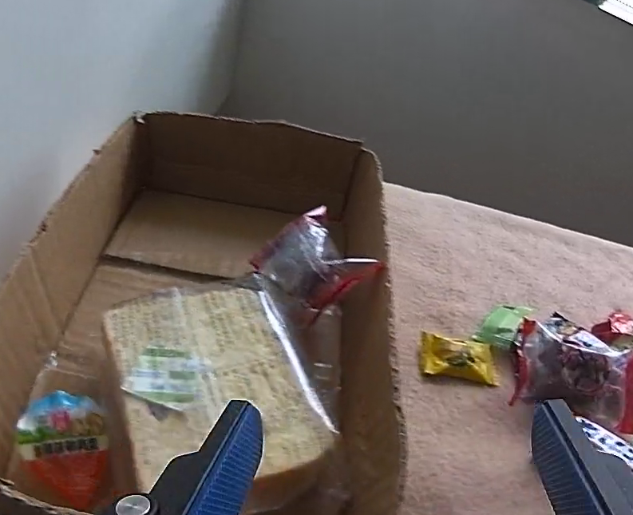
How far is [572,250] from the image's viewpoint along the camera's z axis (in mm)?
384

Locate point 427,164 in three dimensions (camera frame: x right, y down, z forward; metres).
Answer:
(0.192, -0.164, 0.841)

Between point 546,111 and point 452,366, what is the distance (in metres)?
0.66

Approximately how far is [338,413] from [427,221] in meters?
0.19

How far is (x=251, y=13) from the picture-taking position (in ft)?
2.33

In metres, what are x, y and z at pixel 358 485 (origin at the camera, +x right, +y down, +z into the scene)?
(0.014, 0.092, 0.183)

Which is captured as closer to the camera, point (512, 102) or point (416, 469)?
point (416, 469)

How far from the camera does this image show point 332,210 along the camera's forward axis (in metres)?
0.34

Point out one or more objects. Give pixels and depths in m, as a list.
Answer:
- bread (214, 356): 0.195 m
- cardboard box (382, 308): 0.213 m

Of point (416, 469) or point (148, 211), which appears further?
point (148, 211)

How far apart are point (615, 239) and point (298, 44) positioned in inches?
28.79

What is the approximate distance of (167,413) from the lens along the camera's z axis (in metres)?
0.17

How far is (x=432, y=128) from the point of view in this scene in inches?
31.44

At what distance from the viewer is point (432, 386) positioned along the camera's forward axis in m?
0.26

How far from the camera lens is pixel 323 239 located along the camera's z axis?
0.26m

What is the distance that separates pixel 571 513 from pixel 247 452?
7.0cm

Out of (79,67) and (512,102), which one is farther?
(512,102)

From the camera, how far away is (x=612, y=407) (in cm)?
24.1
